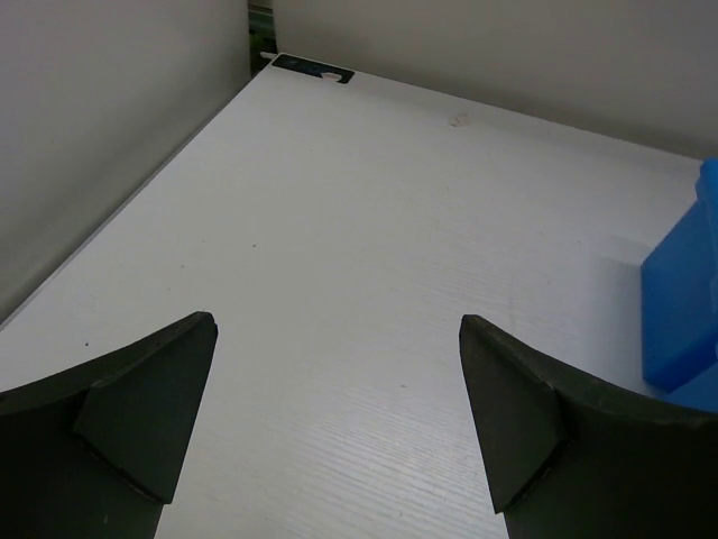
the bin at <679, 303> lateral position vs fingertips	249 millimetres right
